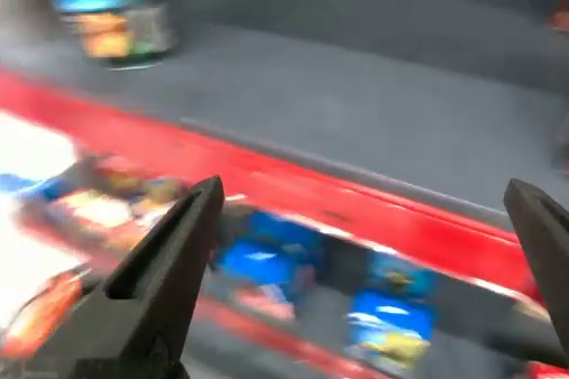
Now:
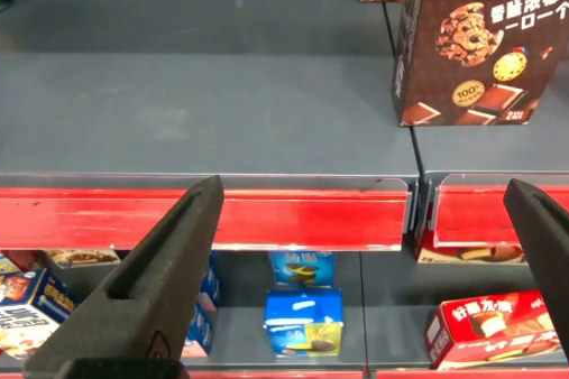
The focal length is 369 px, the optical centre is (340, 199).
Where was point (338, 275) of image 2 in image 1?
[434, 293]
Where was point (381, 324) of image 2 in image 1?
[464, 359]
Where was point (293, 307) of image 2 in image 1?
[381, 309]
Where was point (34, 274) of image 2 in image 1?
hidden
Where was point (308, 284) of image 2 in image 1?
[400, 290]
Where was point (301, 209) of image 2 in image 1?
[435, 225]
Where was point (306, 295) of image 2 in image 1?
[398, 302]
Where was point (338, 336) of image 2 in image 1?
[417, 352]
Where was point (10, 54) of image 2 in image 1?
[231, 28]
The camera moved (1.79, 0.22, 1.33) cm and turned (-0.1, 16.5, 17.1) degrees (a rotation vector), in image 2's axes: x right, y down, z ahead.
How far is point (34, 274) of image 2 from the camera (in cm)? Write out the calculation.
Match in image 1: hidden, so can't triangulate
Depth by eye: about 45.2 cm
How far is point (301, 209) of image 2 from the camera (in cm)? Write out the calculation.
Match in image 1: (435, 225)
Lens distortion: small
Without the rotation = (435, 225) rotated by (0.1, -16.5, -17.1) degrees = (331, 211)
Parallax in x = 331 - 301 = 30 px
Pixels from centre = 331 - 340 = -9 px
Depth = (focal length * move right - pixels from centre * move ahead) / parallax = (369 * 1.79 - (-9) * 1.33) / 30 = (660.51 - (-11.97)) / 30 = 672.48 / 30 = 22.4 cm
